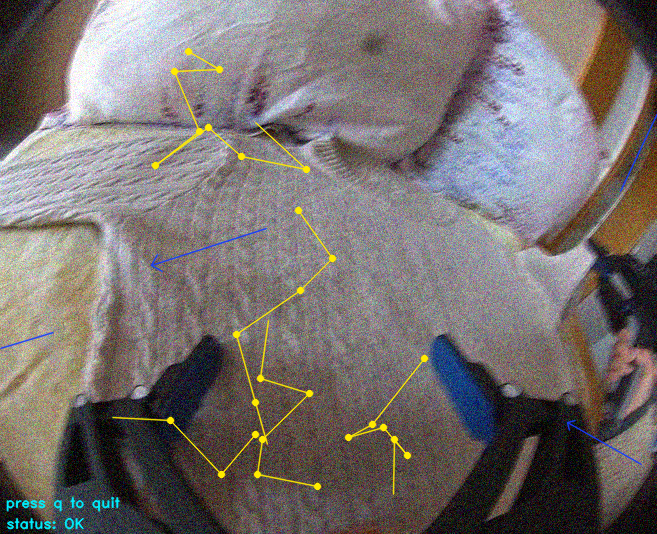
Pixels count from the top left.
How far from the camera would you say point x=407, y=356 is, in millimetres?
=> 143
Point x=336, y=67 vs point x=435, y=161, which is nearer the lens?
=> point x=336, y=67
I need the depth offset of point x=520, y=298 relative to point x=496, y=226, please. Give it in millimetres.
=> -137
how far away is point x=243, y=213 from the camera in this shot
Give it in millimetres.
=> 168
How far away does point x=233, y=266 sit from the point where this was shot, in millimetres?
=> 135
